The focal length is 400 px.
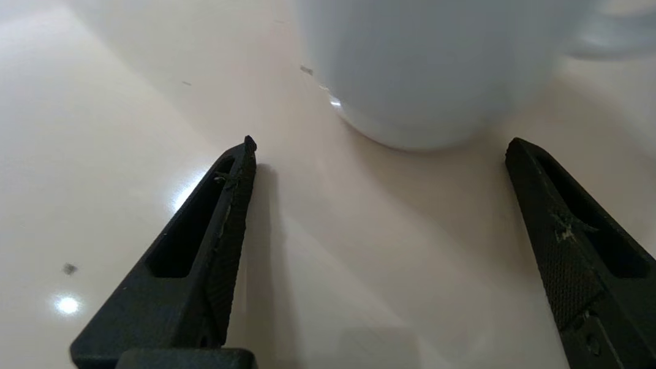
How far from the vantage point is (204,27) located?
14.7 cm

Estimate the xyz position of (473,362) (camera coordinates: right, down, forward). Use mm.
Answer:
(36, 44, 96)

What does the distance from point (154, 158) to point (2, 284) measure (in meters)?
0.053

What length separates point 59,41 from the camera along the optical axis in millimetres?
153

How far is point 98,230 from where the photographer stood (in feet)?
0.388

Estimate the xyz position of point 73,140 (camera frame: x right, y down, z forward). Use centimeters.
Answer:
(-8.3, -1.5, 13.4)

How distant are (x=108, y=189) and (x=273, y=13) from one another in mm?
82

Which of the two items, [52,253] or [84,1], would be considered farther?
[84,1]

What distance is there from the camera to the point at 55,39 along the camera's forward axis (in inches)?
6.04

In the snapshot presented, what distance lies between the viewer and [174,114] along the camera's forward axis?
0.133 m

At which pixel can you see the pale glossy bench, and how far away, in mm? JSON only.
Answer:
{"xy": [78, 141], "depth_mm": 134}

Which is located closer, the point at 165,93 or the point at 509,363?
the point at 509,363

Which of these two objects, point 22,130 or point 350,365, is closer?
point 350,365

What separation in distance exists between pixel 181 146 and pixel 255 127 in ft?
0.078

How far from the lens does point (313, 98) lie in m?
0.131

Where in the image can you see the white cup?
(427,50)

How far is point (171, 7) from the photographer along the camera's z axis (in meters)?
0.152

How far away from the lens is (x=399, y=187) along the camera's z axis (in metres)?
0.118
